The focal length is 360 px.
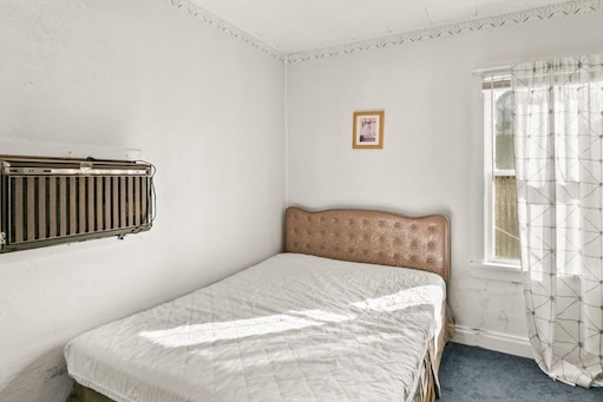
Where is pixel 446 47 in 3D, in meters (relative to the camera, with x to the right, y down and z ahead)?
(1.14, -1.21, 2.78)

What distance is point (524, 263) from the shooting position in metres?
2.54

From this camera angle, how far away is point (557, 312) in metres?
2.52

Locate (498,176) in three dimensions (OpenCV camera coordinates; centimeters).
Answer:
(150, -19, 274)

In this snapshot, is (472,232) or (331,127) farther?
(331,127)

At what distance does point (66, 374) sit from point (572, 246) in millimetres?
3051

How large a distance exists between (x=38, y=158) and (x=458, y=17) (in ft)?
9.26

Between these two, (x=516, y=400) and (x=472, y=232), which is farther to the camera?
(x=472, y=232)

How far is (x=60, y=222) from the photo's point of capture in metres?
1.56

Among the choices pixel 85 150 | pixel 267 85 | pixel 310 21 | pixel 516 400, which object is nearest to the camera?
pixel 85 150

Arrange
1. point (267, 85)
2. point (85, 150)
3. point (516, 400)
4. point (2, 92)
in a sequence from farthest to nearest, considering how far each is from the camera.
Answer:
1. point (267, 85)
2. point (516, 400)
3. point (85, 150)
4. point (2, 92)

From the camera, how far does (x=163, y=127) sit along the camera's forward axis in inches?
87.3

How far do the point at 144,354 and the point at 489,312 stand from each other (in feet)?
7.94

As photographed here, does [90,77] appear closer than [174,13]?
Yes

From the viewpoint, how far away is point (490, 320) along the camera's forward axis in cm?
279

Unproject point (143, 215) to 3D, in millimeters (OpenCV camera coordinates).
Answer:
(-858, 73, 1965)

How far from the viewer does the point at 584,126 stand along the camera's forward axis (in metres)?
2.33

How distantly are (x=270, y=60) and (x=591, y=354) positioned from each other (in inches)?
129

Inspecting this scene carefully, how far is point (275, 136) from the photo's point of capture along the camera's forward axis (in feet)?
11.1

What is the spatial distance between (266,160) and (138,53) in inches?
57.0

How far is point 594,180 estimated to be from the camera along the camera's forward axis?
2.32m

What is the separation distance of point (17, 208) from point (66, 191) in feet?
0.66

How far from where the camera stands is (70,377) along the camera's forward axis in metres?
1.81
